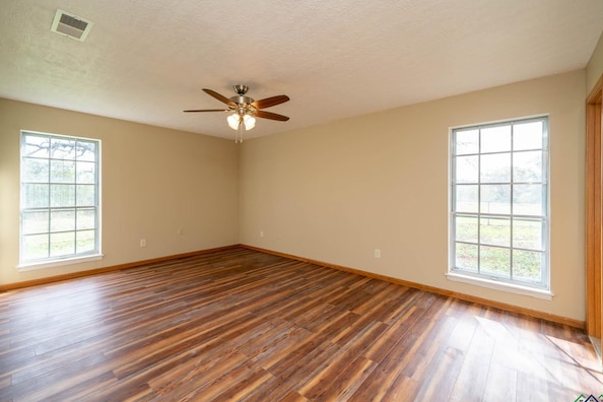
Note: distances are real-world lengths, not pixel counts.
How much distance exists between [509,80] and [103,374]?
4798 mm

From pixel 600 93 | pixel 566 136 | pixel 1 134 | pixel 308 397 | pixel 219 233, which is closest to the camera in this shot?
pixel 308 397

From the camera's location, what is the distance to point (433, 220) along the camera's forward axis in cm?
369

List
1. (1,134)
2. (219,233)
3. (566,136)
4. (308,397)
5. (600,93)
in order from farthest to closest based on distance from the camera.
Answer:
(219,233), (1,134), (566,136), (600,93), (308,397)

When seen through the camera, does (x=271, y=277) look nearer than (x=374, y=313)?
No

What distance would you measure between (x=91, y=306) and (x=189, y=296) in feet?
3.55

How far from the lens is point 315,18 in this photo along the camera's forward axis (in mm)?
2005

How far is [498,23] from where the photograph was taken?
2063mm

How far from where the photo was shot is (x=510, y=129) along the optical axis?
3.23m

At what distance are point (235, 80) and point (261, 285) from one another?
2.76 m

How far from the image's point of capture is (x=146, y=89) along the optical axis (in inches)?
132

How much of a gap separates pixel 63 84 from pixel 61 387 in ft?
10.6

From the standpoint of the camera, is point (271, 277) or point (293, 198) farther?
point (293, 198)

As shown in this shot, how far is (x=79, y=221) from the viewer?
4.47 metres

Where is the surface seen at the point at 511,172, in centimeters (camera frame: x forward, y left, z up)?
(321, -252, 34)

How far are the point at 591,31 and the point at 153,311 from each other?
488cm

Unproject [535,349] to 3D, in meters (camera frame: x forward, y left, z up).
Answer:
(2.33, -2.06, -1.31)

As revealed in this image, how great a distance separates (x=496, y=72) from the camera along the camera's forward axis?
9.37 ft

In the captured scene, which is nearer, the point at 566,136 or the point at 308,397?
the point at 308,397

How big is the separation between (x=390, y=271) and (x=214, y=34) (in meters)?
3.75

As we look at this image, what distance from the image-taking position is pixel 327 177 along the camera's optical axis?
496 cm

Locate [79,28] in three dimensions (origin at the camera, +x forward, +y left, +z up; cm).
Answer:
(212, 175, 136)

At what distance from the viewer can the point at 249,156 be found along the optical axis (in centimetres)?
645
